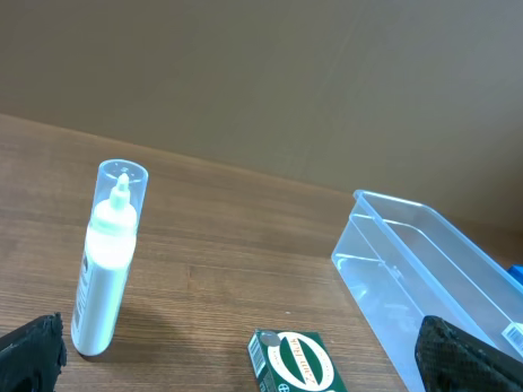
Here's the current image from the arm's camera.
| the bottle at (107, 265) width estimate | 0.029m |
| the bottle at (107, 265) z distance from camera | 0.219m |
